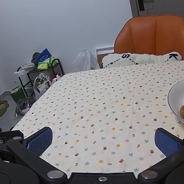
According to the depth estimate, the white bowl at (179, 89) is 1 foot from the camera.
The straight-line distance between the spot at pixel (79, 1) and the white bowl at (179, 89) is 6 feet.
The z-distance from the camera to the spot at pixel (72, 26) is 6 feet.
